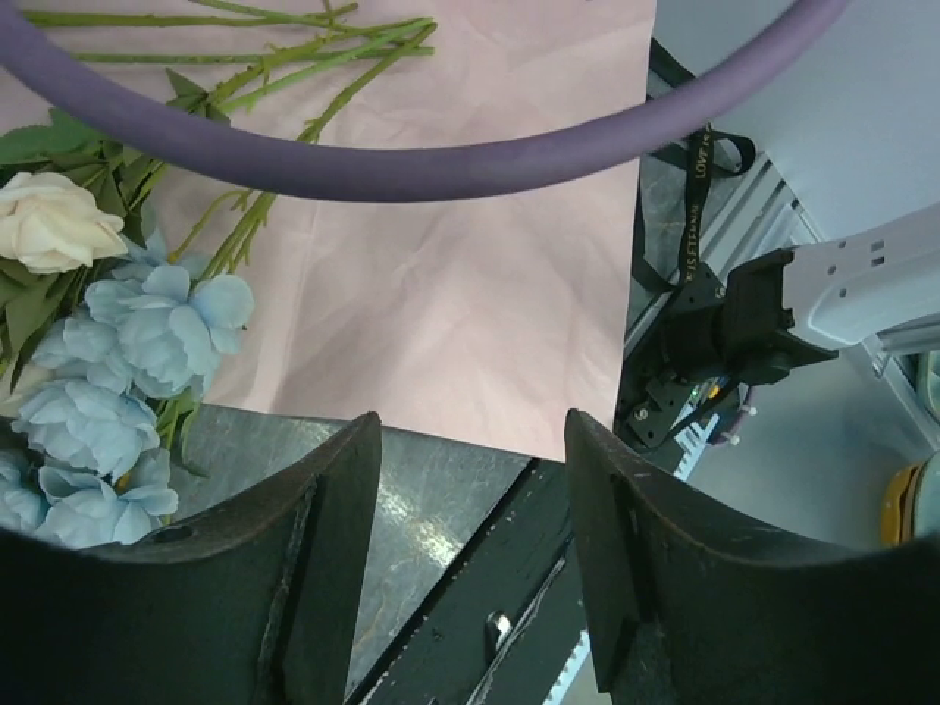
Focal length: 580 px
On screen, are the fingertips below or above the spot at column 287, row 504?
Above.
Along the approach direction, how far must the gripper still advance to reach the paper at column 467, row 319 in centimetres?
20.8 cm.
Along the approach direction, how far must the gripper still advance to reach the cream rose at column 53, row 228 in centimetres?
11.3 cm.
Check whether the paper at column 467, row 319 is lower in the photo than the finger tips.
No.
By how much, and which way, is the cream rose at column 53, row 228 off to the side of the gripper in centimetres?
17.7 cm to the left.
